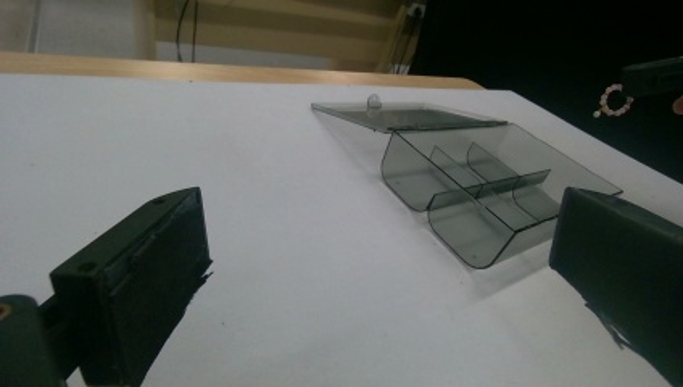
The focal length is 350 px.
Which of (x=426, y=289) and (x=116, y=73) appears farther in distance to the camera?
(x=116, y=73)

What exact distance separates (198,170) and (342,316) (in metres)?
0.146

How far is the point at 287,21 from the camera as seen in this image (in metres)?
1.499

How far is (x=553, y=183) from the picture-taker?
353mm

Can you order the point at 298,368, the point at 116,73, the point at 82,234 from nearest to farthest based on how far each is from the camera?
the point at 298,368 < the point at 82,234 < the point at 116,73

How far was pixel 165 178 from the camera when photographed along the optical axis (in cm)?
23.2

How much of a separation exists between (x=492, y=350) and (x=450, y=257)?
6.9 centimetres

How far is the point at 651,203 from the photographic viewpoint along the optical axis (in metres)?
0.423

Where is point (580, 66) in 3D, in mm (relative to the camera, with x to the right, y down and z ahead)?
(686, -363, 995)

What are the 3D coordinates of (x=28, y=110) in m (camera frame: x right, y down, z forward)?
(-0.226, -0.060, 0.250)

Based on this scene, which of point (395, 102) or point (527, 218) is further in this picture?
point (395, 102)

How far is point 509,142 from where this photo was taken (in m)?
0.382

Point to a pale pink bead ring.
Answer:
(612, 100)

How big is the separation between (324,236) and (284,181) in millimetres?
60

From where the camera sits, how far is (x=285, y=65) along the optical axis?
64.02 inches

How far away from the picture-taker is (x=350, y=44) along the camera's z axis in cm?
170.4

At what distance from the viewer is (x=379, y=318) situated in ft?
0.619

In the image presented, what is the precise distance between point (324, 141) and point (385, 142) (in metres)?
0.070
